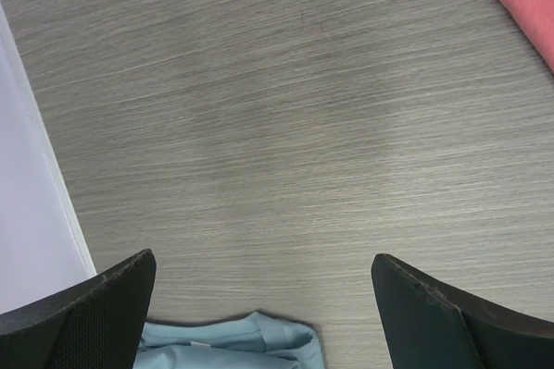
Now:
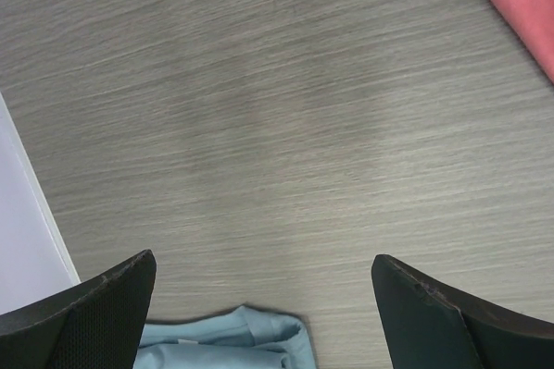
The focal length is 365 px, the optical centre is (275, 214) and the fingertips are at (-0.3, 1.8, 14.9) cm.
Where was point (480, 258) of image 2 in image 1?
[495, 276]
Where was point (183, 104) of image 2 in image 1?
[209, 112]
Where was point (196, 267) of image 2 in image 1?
[213, 272]
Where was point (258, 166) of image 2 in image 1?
[279, 176]
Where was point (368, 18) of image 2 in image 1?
[394, 37]
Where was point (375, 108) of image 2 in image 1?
[397, 124]
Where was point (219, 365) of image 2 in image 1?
out of view
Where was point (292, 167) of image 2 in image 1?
[312, 179]
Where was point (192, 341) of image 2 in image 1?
[205, 344]
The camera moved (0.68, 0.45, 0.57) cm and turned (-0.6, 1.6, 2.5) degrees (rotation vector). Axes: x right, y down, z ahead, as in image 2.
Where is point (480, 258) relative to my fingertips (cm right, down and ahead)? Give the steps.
Match in image 1: (495, 276)
Lens distortion: small
With the camera's turn undone = (495, 276) rotated by (0.6, -1.6, -2.5) degrees = (483, 262)
Disparity in y = 262 - 258 = 4 px, too small to triangulate
Depth by eye: about 29.2 cm
Right of the camera: about 16.6 cm
Down from the camera: about 3.5 cm
From the fingertips = (right, down, depth) - fingertips = (16.6, 3.5, 29.2) - (-0.3, 1.8, 14.9) = (16.9, 1.7, 14.3) cm
Between the fingers? no
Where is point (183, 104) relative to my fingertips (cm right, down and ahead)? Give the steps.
Match in image 1: (209, 112)
Lens distortion: small, but there's too little parallax to triangulate reliably
Depth by eye: about 29.9 cm
Right of the camera = (x - centre x) * depth / focal length = (183 - 275) * 29.9 / 365 = -7.5 cm
Down from the camera = (y - centre y) * depth / focal length = (104 - 214) * 29.9 / 365 = -9.0 cm
From the fingertips = (right, down, depth) - fingertips = (-7.5, -9.0, 29.9) - (-0.3, 1.8, 14.9) = (-7.2, -10.8, 15.0) cm
Between the fingers? no
